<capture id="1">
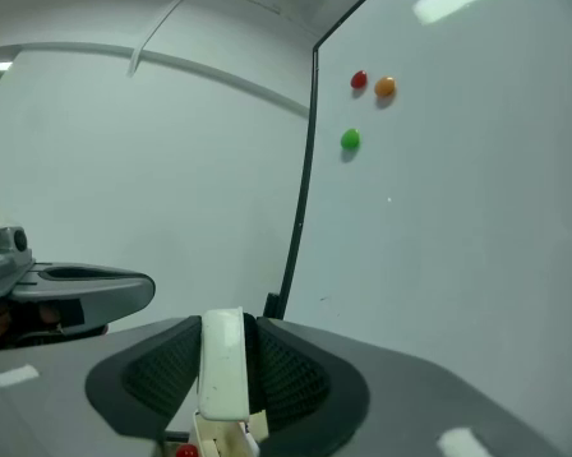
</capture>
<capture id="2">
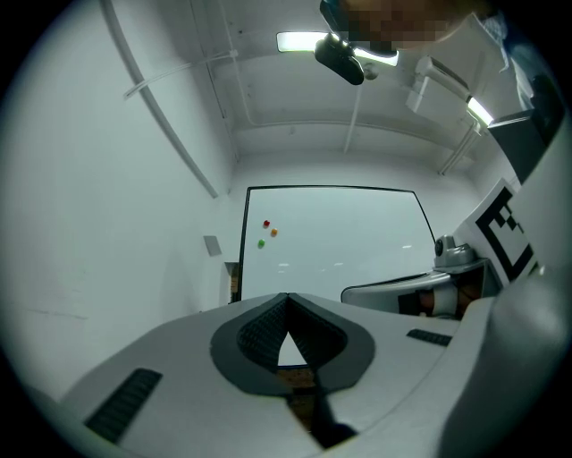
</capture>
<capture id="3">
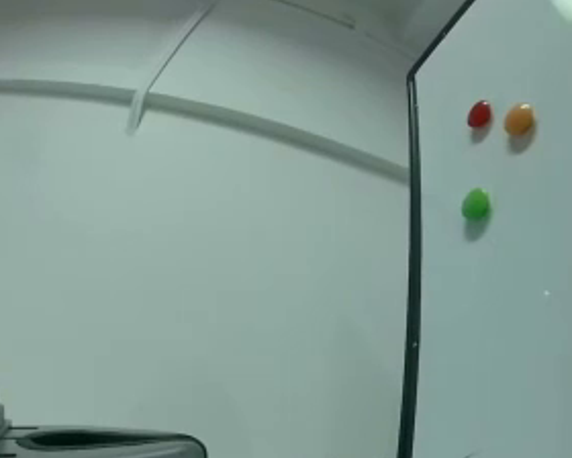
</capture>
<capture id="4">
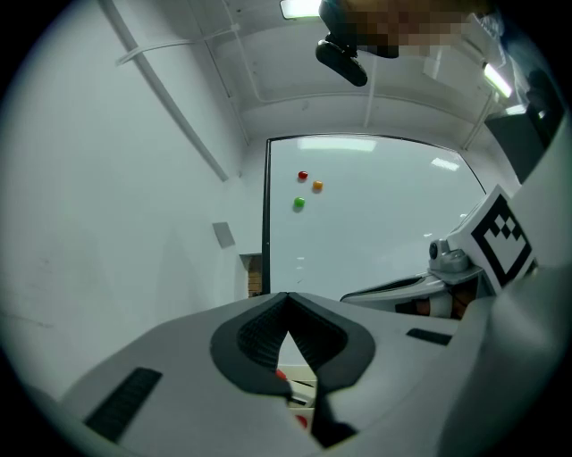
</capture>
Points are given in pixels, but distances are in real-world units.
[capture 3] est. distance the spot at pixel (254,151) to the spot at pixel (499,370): 1.120 meters
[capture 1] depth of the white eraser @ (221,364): 0.085 meters
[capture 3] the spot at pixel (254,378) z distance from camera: 0.780 meters
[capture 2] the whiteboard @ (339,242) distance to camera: 0.619 meters
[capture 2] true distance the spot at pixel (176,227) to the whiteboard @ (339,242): 1.116 meters
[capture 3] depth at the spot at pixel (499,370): 0.158 meters
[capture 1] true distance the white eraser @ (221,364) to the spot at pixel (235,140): 1.011 meters
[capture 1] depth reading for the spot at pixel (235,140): 0.917 meters
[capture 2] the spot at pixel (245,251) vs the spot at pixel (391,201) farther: the spot at pixel (391,201)
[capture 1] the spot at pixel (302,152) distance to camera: 1.117 meters
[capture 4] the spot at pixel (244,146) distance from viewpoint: 1.609 meters
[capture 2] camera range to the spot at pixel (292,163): 1.832 meters
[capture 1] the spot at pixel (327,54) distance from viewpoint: 0.330 meters
